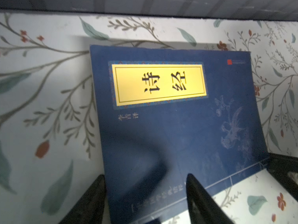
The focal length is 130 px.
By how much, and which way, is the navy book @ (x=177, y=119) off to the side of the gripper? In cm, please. I'd say 3 cm to the right.
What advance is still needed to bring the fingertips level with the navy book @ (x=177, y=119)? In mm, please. About 37 mm.
